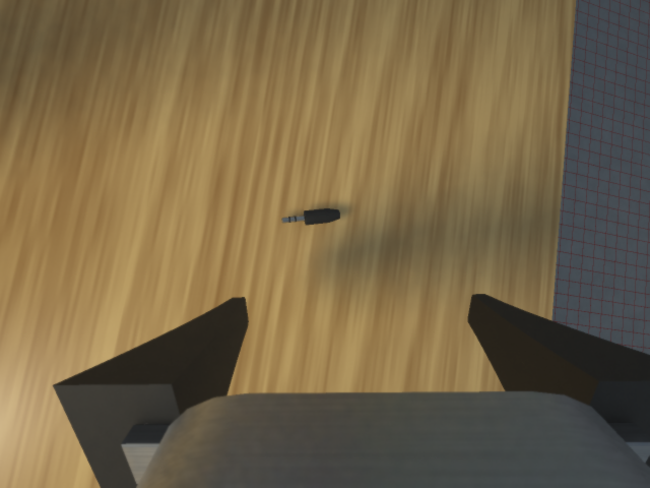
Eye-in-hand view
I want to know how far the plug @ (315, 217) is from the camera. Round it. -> ~18 cm
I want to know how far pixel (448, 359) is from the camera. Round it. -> ~19 cm
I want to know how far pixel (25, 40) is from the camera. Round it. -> ~16 cm
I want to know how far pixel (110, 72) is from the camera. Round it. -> ~17 cm
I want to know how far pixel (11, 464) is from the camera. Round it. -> ~15 cm
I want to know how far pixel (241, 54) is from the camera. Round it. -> ~18 cm
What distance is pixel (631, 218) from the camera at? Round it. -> ~125 cm
